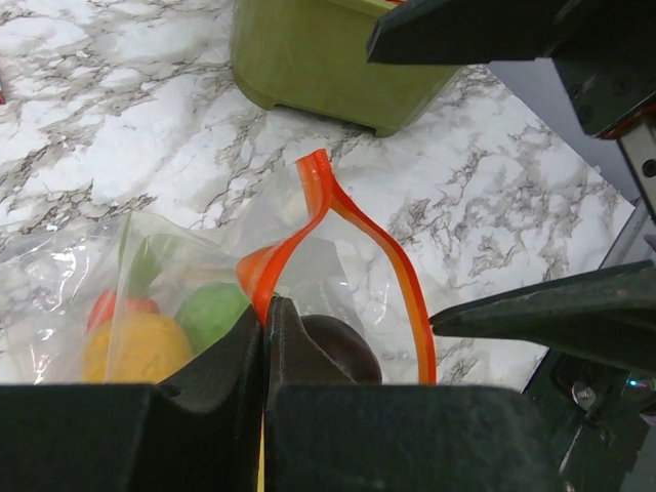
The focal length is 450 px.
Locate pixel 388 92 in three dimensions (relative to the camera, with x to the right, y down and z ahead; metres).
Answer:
(0.062, -0.160, 0.471)

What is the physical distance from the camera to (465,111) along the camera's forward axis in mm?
638

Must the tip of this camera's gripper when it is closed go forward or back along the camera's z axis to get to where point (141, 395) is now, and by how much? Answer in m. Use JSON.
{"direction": "back", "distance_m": 0.115}

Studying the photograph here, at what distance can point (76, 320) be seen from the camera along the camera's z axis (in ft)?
1.081

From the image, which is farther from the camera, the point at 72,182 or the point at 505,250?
the point at 505,250

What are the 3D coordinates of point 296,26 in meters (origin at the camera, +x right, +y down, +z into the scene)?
(-0.029, -0.196, 0.395)

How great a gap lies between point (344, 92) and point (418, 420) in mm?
470

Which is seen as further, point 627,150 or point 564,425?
point 564,425

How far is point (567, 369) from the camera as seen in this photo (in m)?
0.484

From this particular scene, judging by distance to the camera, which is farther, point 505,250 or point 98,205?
point 505,250

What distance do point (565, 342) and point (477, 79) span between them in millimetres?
642

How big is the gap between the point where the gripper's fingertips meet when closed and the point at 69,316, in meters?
0.259

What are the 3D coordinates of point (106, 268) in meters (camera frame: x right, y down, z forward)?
(-0.186, 0.018, 0.356)

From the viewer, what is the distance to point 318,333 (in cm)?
23.8

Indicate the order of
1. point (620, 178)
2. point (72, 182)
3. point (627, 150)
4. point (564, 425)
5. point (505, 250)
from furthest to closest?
point (620, 178), point (505, 250), point (564, 425), point (72, 182), point (627, 150)

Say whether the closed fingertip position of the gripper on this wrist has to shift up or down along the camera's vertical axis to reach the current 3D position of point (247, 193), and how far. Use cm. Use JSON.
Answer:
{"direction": "up", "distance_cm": 7.3}

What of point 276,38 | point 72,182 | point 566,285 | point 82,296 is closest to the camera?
point 566,285

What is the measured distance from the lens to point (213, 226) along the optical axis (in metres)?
0.411

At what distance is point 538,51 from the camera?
6.72 inches

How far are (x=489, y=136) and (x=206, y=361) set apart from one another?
61.9 centimetres

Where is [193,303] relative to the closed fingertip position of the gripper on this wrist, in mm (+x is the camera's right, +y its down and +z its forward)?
(-61, 14, 112)

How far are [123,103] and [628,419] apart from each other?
62.2 cm

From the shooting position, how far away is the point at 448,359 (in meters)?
0.444

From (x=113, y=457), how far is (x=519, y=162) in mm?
671

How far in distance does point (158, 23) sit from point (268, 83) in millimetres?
164

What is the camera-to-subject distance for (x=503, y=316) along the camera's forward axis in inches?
4.28

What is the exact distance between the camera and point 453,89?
2.134 ft
